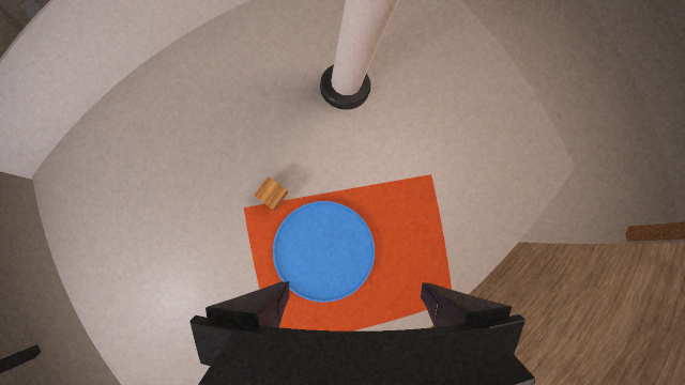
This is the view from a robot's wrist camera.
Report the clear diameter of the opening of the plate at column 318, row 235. 15.5 cm
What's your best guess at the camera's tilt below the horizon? 80 degrees
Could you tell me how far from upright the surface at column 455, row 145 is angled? 90 degrees
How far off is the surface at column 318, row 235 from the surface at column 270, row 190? 10.4 cm
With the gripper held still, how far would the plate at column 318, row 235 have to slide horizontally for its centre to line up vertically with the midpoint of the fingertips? 0.4 cm
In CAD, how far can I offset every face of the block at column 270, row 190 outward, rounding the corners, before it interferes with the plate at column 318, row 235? 2.1 cm
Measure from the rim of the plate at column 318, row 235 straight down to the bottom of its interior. 0.9 cm
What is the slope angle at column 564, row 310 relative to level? 90 degrees
